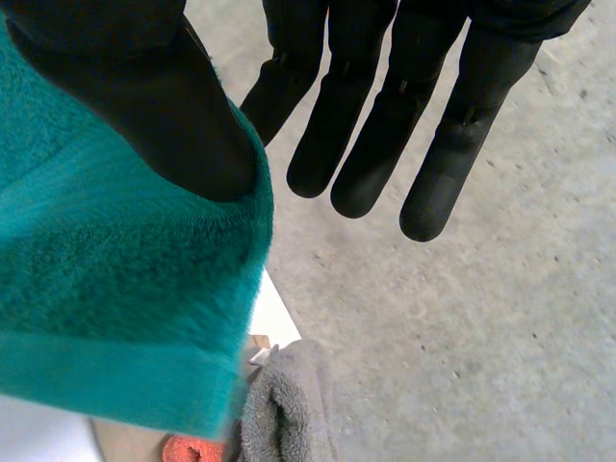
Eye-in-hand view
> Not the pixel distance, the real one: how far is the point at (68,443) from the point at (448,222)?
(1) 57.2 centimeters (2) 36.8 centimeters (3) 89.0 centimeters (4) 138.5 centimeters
1
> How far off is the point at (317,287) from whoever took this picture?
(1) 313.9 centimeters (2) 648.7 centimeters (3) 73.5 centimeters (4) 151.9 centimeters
3
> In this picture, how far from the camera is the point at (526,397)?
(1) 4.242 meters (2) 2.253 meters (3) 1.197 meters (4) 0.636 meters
4
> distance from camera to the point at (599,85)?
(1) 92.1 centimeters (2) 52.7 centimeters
2
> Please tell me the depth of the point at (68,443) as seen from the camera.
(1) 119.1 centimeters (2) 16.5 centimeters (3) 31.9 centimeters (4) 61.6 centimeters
3
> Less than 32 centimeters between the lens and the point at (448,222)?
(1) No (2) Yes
1
